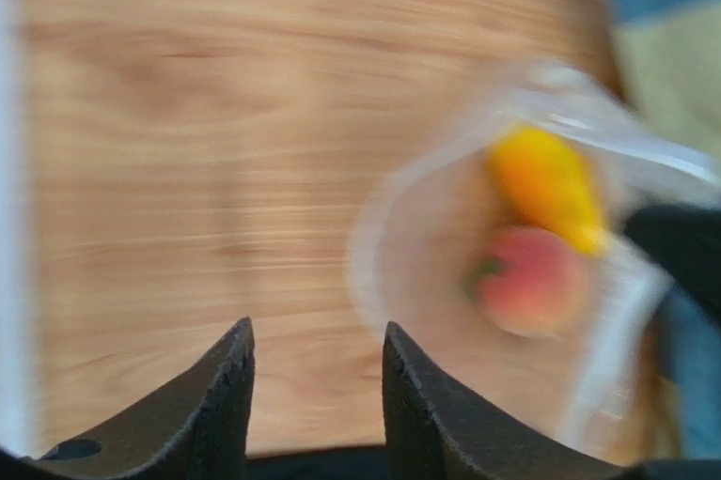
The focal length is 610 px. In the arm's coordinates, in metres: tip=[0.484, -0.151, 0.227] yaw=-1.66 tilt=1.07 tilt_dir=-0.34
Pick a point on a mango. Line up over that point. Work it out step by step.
Mango: pixel (547, 183)
Going straight down, the gripper lands at: (154, 340)
Gap right in the picture: about 0.261 m
Gap up in the picture: about 0.116 m
Picture right, in the arm's axes = (cos(yaw), sin(yaw)) = (cos(-1.66), sin(-1.66)) = (-0.089, -0.996)
Picture up, in the arm's axes = (-sin(yaw), cos(yaw)) = (0.996, -0.089)
Move = gap right * picture right + gap up * picture up = 0.261 * (-0.089, -0.996) + 0.116 * (0.996, -0.089) = (0.092, -0.270) m
New position = tip + move = (0.484, -0.151) + (0.092, -0.270) = (0.576, -0.421) m
Distance to move = sqrt(0.092^2 + (-0.270)^2) = 0.285 m
Lined up before the move (within 0.02 m)? 0.285 >= 0.02, so no
